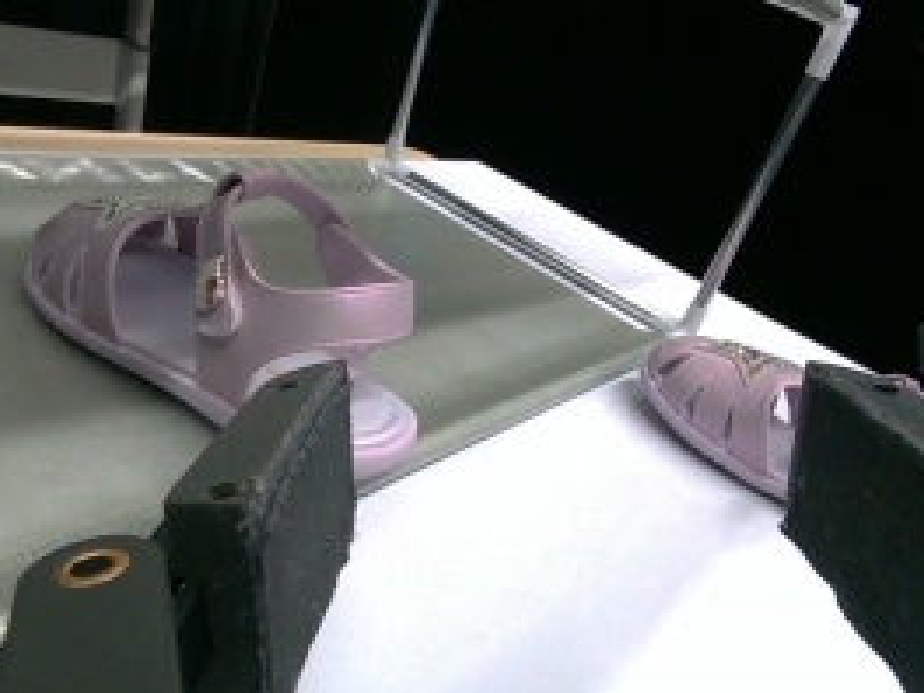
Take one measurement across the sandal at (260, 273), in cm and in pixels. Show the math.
Real size ≈ 8.3 cm
Opposite edges: (189, 399), (311, 186)
Apparent size = √((311 - 189)² + (399 - 186)²) = 245 px
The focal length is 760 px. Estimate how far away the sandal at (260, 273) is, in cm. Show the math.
Distance from the camera = focal length · real size / apparent size = 760 · 8.3 / 245 = 25.7 cm
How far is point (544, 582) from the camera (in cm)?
24.1
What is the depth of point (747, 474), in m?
0.328
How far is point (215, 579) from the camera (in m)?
0.071
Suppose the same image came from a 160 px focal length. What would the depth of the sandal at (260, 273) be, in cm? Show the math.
Distance from the camera = focal length · real size / apparent size = 160 · 8.3 / 245 = 5.4 cm
